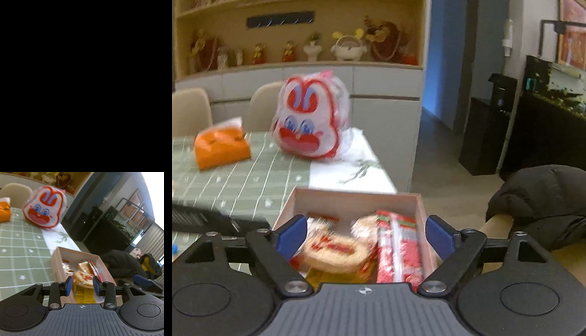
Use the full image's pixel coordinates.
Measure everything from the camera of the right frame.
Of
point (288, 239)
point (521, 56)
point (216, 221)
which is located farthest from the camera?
point (521, 56)

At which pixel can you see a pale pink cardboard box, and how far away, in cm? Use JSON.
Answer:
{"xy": [353, 199], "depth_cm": 35.7}

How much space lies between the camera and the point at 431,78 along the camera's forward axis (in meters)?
3.291

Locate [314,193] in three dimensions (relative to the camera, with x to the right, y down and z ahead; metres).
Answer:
(-0.100, 0.039, 0.352)

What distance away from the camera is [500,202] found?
0.504m

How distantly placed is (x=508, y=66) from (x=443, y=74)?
132.5 cm

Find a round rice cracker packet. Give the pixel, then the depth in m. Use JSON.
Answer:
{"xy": [331, 252], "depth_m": 0.255}

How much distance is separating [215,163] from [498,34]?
2.793 metres

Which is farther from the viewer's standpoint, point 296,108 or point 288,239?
point 296,108

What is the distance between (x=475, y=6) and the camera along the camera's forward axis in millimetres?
2279

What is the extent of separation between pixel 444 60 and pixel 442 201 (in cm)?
215.3

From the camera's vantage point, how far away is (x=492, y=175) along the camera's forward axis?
2186 mm

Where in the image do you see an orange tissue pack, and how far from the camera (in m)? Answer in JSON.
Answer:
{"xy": [220, 146], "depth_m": 0.486}

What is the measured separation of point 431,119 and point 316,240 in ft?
11.457

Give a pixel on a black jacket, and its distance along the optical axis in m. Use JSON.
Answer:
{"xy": [551, 202], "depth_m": 0.393}

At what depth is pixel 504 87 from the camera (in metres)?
1.825

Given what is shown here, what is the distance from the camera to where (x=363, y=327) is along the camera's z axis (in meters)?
0.044

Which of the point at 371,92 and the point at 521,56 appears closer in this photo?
the point at 371,92

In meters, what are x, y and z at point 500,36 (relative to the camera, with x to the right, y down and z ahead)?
(1.375, -1.433, 2.032)

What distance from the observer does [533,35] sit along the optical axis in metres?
1.534

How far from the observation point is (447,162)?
2347 mm
